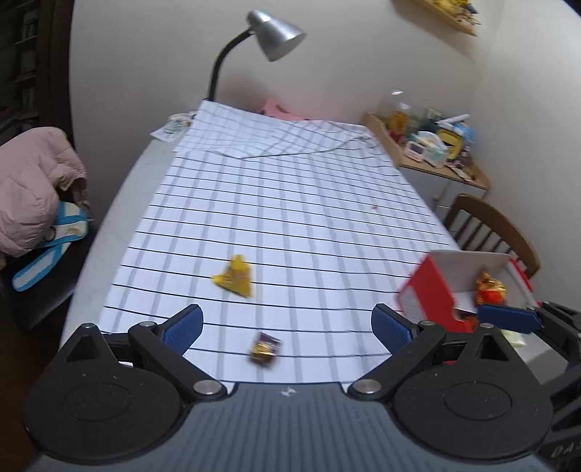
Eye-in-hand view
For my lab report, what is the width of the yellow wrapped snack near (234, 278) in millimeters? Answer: 52 mm
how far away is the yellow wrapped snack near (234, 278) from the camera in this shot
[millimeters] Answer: 360 mm
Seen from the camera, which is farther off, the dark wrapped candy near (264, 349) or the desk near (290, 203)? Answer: The desk
